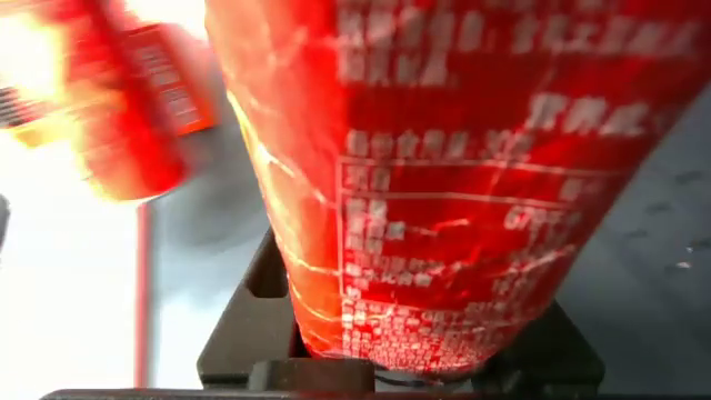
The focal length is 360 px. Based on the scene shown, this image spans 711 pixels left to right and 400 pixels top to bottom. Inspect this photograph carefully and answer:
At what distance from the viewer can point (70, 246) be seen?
271 mm

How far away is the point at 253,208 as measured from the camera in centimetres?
28.3

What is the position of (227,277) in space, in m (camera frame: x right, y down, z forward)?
(-0.086, 0.053, 0.246)

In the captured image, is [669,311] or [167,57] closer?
[669,311]

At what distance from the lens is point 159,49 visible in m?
0.286

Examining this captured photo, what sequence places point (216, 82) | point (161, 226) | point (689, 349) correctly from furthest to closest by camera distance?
point (216, 82) → point (161, 226) → point (689, 349)

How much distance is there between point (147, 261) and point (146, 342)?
2.42 inches

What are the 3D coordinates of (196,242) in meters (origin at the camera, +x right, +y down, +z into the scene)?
(-0.116, 0.032, 0.266)

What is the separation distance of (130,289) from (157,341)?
0.156 feet

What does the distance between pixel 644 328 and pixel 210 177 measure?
0.320 metres

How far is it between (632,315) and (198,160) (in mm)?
335

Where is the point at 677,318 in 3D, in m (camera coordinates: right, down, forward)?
(0.183, 0.067, 0.204)

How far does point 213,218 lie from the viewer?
0.921 ft

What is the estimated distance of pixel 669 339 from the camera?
0.658 ft

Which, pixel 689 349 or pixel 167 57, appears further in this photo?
pixel 167 57

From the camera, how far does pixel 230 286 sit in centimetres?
24.1

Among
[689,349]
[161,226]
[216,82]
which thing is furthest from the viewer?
[216,82]

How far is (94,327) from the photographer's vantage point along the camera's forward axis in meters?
0.228

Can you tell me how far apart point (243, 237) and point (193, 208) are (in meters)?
0.055

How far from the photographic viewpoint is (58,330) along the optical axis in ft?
0.750

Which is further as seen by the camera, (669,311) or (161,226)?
(161,226)

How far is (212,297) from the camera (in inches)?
9.32

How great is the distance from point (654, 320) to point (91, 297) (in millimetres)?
351
